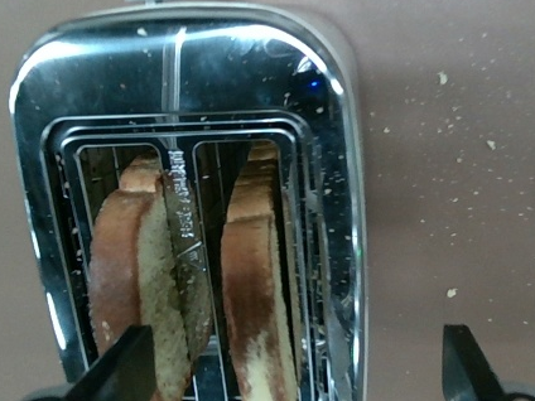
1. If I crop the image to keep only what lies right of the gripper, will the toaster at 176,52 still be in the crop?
No
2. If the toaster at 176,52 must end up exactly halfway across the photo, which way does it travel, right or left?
Right
